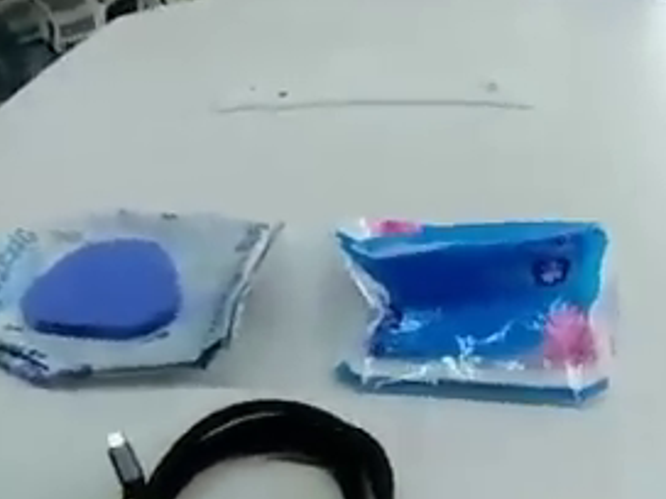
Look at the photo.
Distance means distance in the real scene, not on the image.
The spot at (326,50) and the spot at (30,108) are 426 mm apart.
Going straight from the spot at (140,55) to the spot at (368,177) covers 521 mm.
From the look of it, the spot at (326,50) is 569 mm from the camera.
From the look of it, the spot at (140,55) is 707 mm from the camera.
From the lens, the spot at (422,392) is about 224 mm away.
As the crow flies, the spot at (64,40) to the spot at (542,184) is 3260 mm.
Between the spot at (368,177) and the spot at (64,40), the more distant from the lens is the spot at (64,40).
